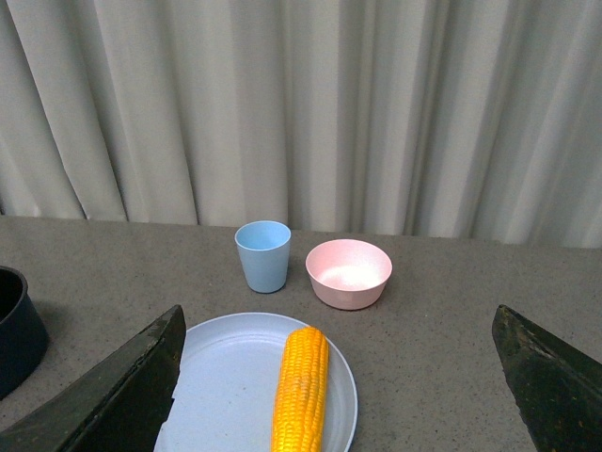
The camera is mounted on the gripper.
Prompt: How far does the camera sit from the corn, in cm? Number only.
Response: 32.9

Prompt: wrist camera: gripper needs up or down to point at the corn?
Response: down

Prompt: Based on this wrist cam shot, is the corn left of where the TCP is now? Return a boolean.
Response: true

